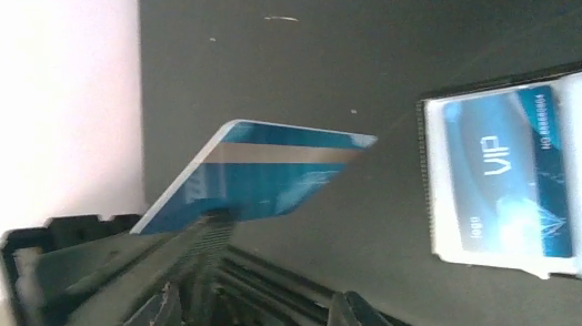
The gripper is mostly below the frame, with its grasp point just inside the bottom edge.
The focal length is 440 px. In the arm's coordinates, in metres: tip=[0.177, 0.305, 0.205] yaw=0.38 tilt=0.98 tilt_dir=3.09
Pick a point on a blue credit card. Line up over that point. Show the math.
Blue credit card: pixel (505, 156)
Spot straight below the gripper: (574, 208)
Gap right in the image ≈ -0.031 m
Gap up in the image ≈ 0.023 m
Image right, in the arm's axes = (cos(yaw), sin(yaw)) = (cos(0.38), sin(0.38)) = (0.929, 0.371)
Image up, in the arm's axes = (-sin(yaw), cos(yaw)) = (-0.371, 0.929)
Move = gap right × image right + gap up × image up = -0.031 × (0.929, 0.371) + 0.023 × (-0.371, 0.929) = (-0.037, 0.010) m
New position = tip + move = (0.177, 0.305) + (-0.037, 0.010) = (0.140, 0.315) m
Length of the move = √((-0.037)² + 0.010²) = 0.038 m
Lined up to begin with (within 0.02 m)? 0.038 ≥ 0.02, so no
